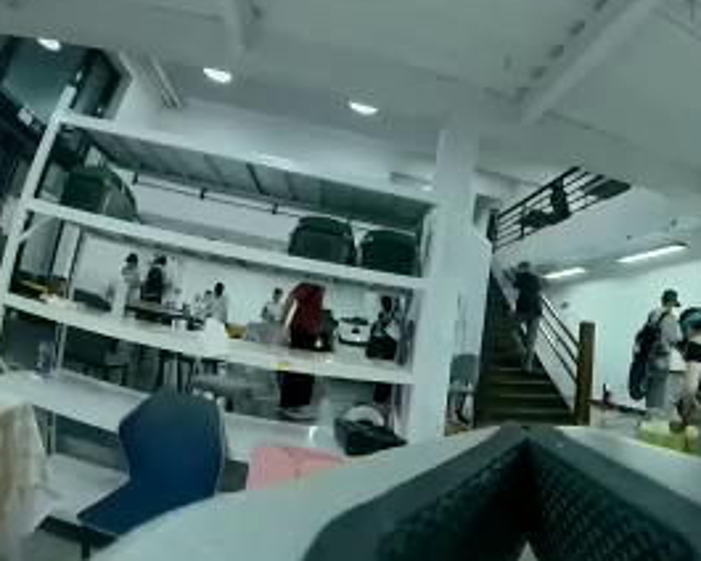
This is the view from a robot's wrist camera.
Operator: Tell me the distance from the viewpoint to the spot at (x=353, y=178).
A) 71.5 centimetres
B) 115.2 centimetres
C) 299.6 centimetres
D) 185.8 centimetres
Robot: D
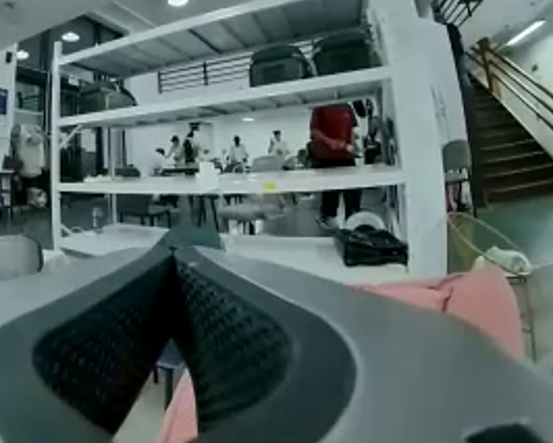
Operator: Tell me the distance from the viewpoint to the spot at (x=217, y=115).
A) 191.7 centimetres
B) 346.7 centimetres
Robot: A
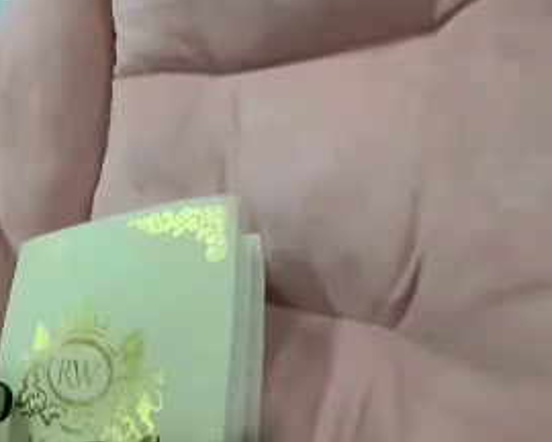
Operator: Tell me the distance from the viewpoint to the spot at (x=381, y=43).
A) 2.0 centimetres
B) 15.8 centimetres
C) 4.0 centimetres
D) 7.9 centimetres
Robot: B
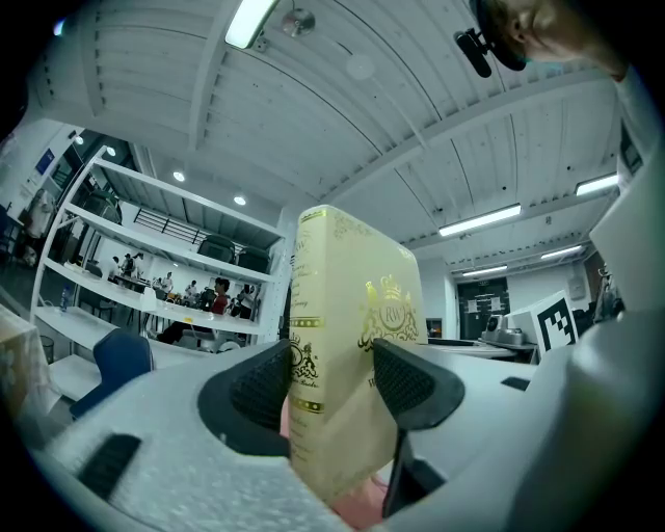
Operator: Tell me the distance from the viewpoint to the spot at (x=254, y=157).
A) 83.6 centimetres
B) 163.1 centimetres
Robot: B
